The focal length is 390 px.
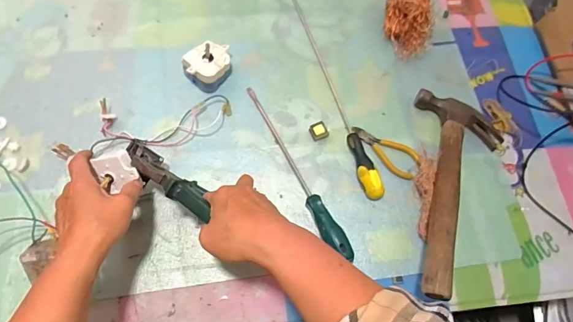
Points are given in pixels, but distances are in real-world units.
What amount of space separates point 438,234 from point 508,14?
440 millimetres

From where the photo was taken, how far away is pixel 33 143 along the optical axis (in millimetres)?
555

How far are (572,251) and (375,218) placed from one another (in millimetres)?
260

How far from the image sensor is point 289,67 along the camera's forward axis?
0.610m

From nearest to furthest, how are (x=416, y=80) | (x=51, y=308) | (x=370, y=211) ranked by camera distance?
(x=51, y=308)
(x=370, y=211)
(x=416, y=80)

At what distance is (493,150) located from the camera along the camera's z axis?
0.569 meters

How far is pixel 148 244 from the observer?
20.00 inches

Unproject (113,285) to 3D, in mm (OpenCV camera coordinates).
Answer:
(-216, 154, 488)

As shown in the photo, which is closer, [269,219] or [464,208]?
[269,219]

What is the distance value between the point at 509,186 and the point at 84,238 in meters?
0.535

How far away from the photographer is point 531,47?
63.7cm

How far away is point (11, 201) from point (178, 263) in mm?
250

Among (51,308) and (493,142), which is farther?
(493,142)

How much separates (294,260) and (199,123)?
311 mm

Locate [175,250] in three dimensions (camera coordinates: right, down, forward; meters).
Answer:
(-0.144, 0.116, 0.507)

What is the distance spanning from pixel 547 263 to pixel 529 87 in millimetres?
261

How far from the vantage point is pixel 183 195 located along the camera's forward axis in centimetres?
43.3

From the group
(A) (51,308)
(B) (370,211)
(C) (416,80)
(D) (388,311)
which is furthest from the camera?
(C) (416,80)

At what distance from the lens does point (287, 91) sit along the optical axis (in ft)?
1.950

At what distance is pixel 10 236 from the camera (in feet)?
1.655

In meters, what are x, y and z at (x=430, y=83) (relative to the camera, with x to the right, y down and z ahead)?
(0.221, -0.120, 0.607)

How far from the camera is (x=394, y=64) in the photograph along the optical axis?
2.027ft
